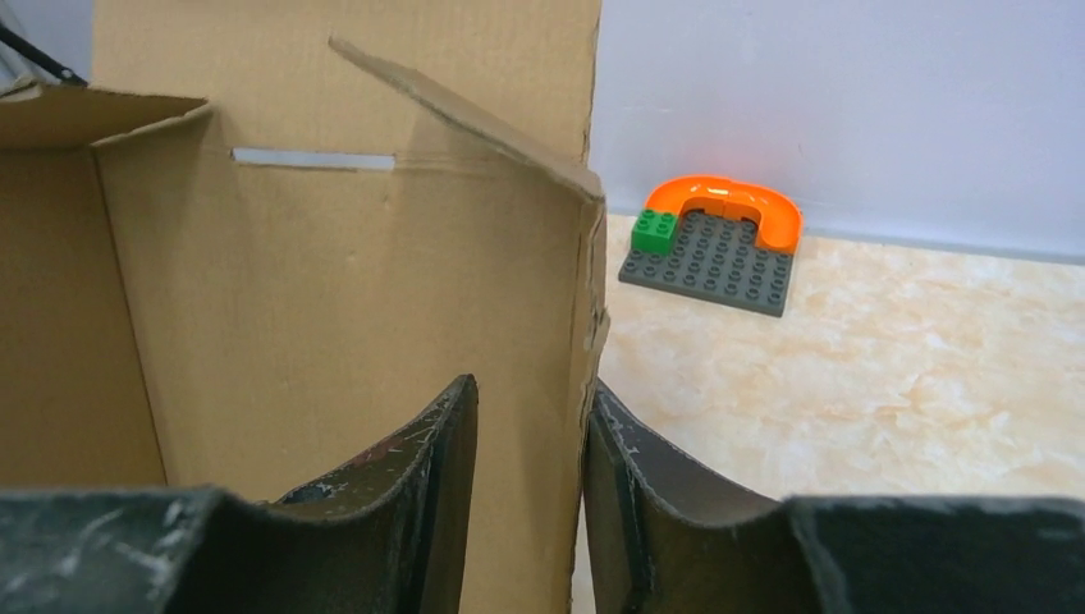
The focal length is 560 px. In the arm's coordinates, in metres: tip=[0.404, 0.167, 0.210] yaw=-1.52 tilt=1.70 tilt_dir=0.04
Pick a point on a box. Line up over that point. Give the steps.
Box: pixel (250, 306)
Spot straight below the gripper: (538, 451)
Error right in the image ≈ -0.102 m
Error up in the image ≈ 0.052 m
Image right, in the arm's axes = (cos(yaw), sin(yaw)) = (cos(-1.52), sin(-1.52)) = (0.051, -0.999)
Image up, in the arm's axes = (-sin(yaw), cos(yaw)) = (0.999, 0.051)
Move = error right · image right + error up · image up = -0.102 · (0.051, -0.999) + 0.052 · (0.999, 0.051) = (0.047, 0.105) m
New position = tip + move = (0.404, 0.167) + (0.047, 0.105) = (0.451, 0.272) m
Length of the move = √(0.047² + 0.105²) = 0.115 m
Lined up already (within 0.02 m)? 0.115 ≥ 0.02, so no
